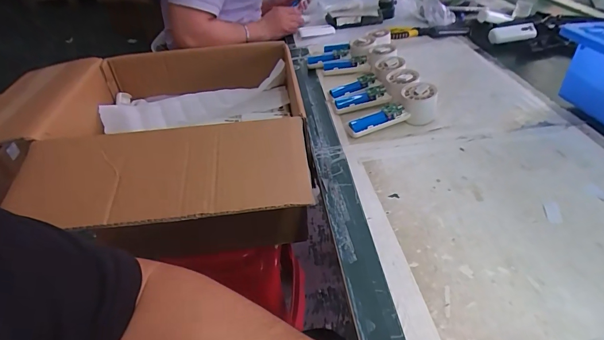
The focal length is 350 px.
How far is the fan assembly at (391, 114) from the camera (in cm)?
58.9
